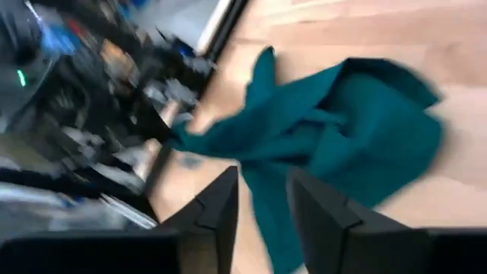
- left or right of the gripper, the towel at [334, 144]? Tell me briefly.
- Hmm, right.
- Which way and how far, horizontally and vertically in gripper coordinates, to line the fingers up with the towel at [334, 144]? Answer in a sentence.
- It's 4.1 in right and 2.5 in down.
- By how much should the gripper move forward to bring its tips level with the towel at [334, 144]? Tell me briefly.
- Estimated 7.5 in.
